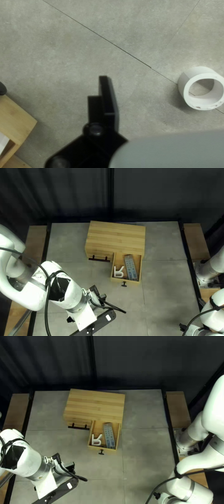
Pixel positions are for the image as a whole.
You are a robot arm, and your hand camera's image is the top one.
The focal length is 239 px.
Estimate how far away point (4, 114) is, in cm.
33.0
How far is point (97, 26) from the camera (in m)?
0.39
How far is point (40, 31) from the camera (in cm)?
40.2
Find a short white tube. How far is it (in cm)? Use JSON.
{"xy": [212, 104], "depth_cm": 39.6}
